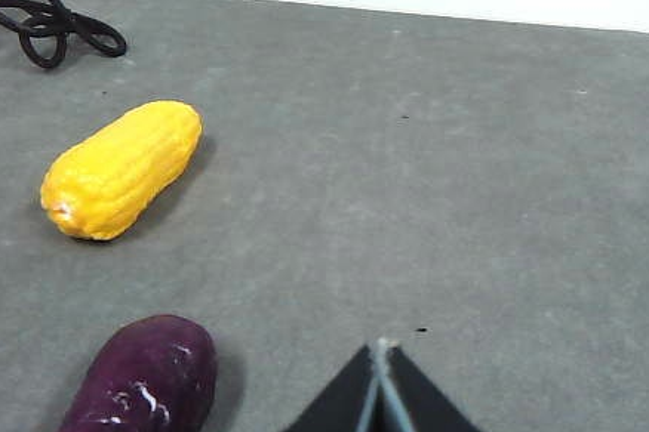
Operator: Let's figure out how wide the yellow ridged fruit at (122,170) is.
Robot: Approx. 4.4 centimeters
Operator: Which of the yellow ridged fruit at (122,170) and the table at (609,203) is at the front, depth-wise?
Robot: The yellow ridged fruit
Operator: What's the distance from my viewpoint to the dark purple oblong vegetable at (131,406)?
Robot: Approx. 21.0 centimeters
